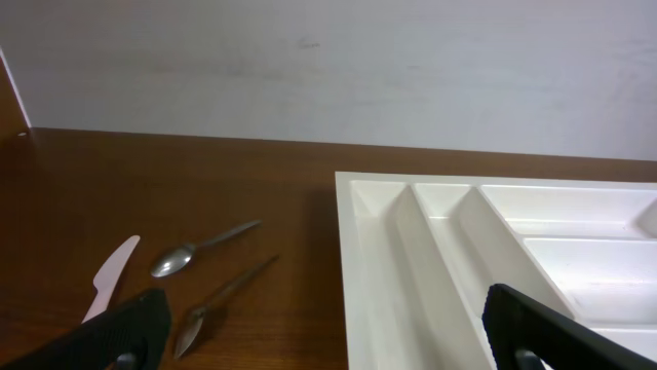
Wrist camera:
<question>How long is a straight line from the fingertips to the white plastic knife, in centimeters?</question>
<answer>About 30.9 centimetres straight-line.</answer>
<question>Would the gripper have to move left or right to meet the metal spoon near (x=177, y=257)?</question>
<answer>Left, no doubt.</answer>
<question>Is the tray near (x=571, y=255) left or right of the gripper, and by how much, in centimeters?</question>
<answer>26.3 centimetres to the right, roughly.</answer>
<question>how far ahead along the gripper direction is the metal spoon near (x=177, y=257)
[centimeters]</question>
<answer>The metal spoon near (x=177, y=257) is 19.1 centimetres ahead.</answer>
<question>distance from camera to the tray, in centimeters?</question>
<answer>Looks like 36.0 centimetres.</answer>
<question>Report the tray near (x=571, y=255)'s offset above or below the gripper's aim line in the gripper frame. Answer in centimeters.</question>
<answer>For the arm to point straight at the tray near (x=571, y=255), its up/down shift in the gripper's own frame is 15.4 centimetres down.</answer>
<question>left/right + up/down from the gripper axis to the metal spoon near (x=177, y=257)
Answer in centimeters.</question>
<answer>You'd move 15.0 centimetres to the left and 13.5 centimetres down.</answer>
